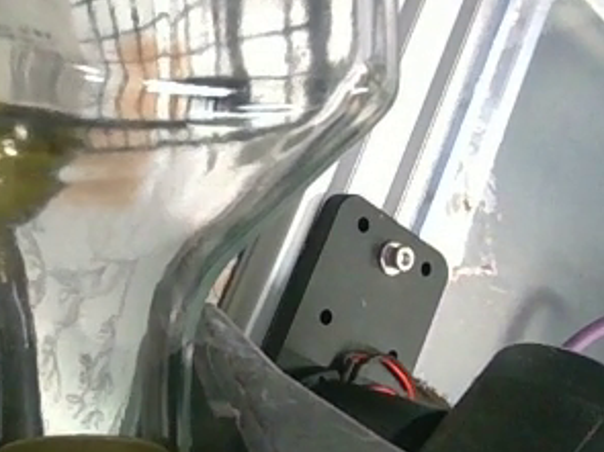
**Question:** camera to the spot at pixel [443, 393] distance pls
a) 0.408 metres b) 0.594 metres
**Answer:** a

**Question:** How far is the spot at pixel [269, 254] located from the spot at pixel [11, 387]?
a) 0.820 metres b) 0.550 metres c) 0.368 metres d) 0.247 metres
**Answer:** d

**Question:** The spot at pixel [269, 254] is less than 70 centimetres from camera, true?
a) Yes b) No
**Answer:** a

